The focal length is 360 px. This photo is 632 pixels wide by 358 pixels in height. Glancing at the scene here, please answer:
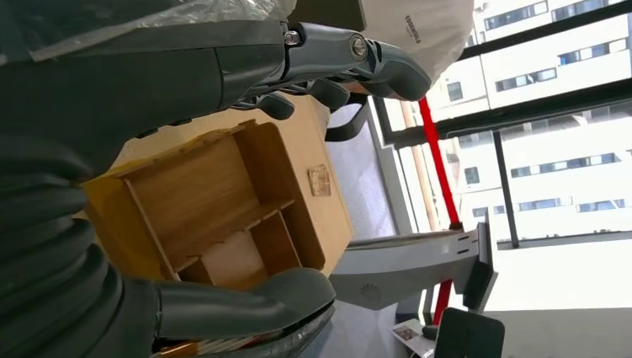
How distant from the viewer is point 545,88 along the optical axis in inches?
96.66

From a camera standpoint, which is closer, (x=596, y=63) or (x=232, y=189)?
(x=232, y=189)

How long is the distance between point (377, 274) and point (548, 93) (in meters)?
2.029

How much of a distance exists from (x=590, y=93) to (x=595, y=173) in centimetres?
75.8

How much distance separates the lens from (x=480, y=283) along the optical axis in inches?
45.57

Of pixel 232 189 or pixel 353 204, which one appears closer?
pixel 232 189

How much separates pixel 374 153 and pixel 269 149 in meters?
2.416

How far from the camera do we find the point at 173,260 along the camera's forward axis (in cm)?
35.9

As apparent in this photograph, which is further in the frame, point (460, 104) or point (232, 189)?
point (460, 104)

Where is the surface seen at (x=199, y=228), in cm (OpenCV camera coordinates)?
(-12.7, 5.5, 40.6)

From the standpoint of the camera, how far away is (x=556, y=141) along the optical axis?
2719mm

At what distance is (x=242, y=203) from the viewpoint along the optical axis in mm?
457

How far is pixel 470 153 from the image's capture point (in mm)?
2931

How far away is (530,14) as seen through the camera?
7.678 feet

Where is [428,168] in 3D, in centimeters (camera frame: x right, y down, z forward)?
(94.8, -8.4, 300.5)

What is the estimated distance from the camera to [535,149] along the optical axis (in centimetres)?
278.0

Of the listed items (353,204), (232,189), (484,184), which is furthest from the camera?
(484,184)

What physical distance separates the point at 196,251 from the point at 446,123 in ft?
8.553

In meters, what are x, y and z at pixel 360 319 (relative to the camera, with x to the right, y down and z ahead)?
(0.276, 0.867, 2.214)

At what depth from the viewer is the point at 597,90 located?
90.60 inches

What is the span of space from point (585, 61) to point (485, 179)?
3.609ft

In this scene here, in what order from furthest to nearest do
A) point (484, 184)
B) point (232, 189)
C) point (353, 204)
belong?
point (484, 184), point (353, 204), point (232, 189)

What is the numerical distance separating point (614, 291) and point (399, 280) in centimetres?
187.0
